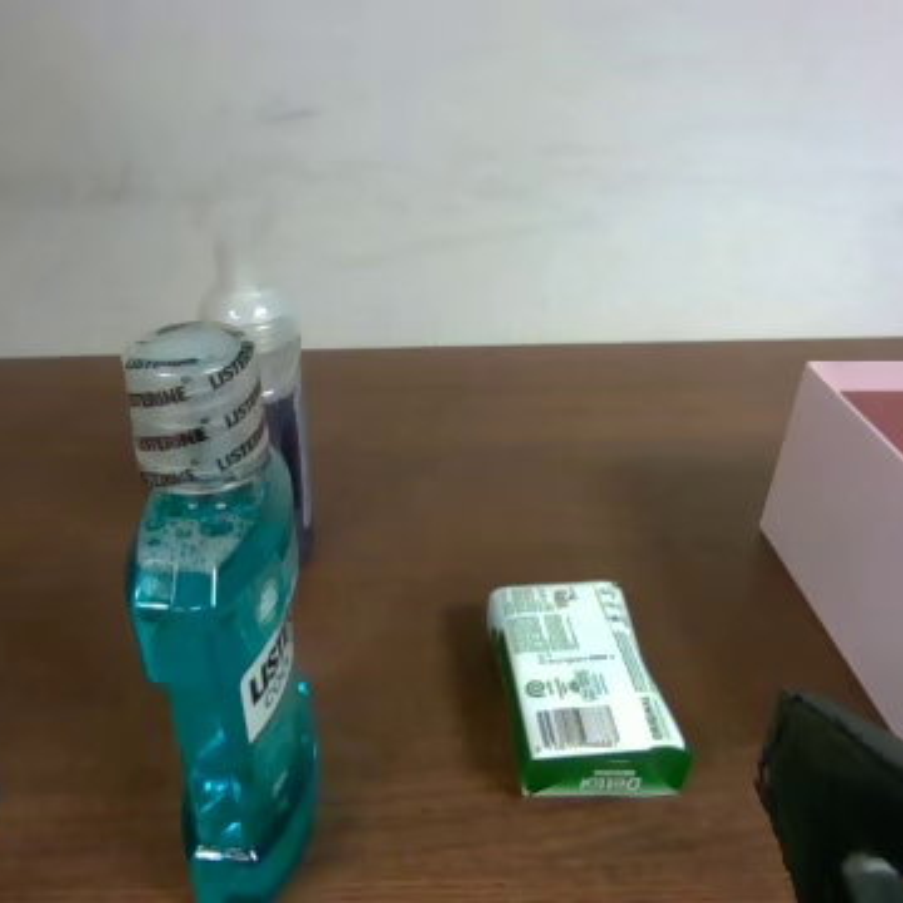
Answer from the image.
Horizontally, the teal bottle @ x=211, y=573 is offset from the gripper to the left.
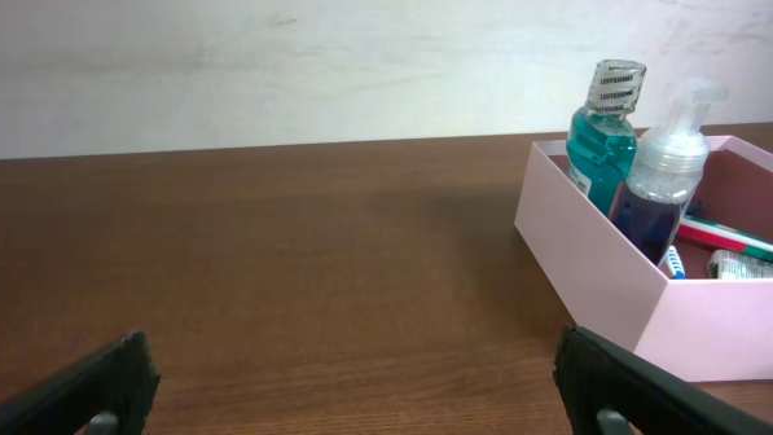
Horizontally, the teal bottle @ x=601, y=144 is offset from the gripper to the right.
